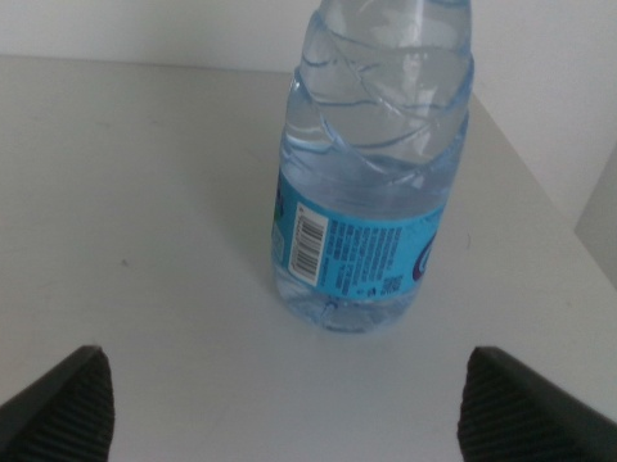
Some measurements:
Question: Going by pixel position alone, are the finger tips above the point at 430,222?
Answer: no

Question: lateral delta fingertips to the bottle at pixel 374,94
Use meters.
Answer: right: 0.030 meters

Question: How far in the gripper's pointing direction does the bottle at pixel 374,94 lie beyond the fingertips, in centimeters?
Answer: 8.8 centimeters

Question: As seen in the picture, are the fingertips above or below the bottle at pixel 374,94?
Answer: below

